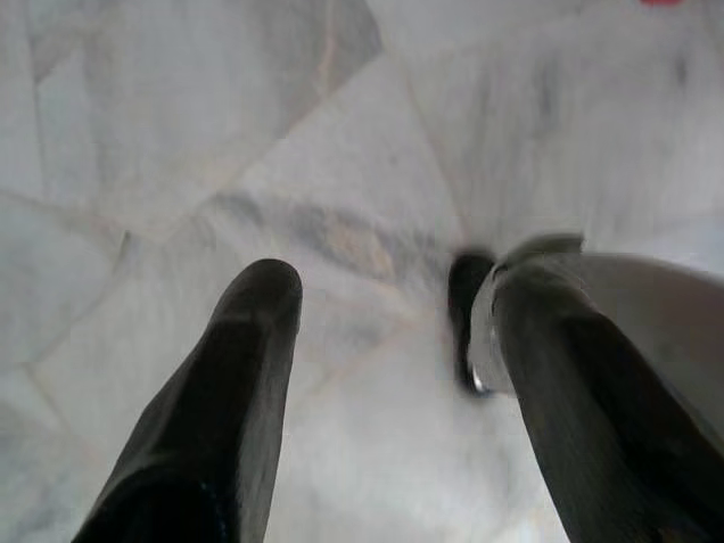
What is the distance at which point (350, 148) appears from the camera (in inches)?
25.23

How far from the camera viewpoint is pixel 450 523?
2.127 ft

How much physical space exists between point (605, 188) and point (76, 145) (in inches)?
30.45

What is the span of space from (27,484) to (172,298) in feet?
1.436

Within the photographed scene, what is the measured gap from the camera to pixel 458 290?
0.629 m

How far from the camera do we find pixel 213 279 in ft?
2.225

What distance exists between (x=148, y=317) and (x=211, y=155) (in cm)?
26.2

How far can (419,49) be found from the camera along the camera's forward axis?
0.625 metres

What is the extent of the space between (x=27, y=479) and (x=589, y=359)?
39.09 inches

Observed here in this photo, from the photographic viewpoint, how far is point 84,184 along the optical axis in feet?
2.322

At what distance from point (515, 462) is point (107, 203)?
0.707 metres

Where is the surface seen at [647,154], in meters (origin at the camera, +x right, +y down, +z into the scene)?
(0.375, -0.155, 0.599)

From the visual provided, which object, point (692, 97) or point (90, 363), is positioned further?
point (90, 363)

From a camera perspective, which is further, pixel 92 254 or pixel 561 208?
pixel 92 254

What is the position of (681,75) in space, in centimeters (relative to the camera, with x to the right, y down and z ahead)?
(41.7, -25.6, 59.3)

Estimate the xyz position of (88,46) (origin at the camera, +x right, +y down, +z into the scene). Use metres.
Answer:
(-0.418, -0.344, 0.698)

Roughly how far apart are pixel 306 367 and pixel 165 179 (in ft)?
1.139

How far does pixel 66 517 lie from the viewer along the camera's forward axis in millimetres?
775

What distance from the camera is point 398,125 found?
632 mm

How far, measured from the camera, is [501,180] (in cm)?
61.9
